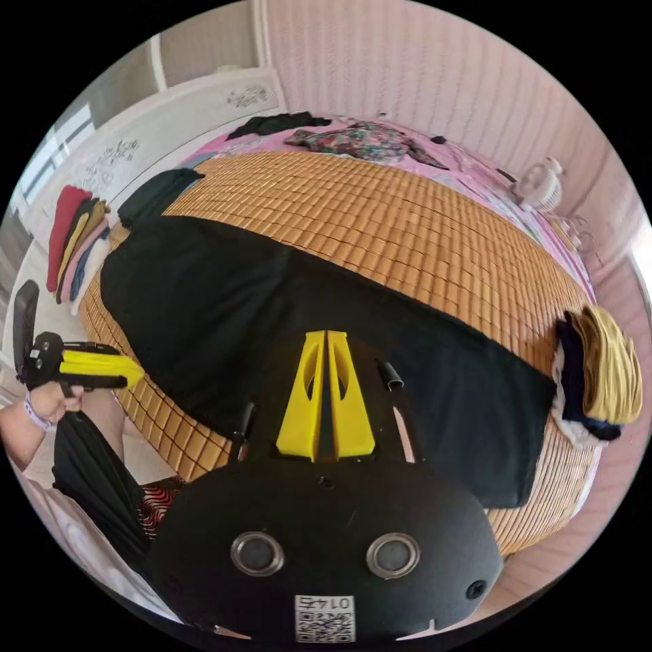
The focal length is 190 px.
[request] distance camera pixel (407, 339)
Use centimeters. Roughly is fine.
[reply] ~22 centimeters
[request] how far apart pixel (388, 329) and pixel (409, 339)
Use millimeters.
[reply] ~29 millimeters
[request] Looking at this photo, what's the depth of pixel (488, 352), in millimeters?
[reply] ~210 millimeters
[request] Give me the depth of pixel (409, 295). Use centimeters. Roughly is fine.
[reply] ~26 centimeters
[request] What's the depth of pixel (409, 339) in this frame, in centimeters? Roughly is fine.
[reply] ~22 centimeters
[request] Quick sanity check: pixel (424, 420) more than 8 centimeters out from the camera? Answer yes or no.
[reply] yes
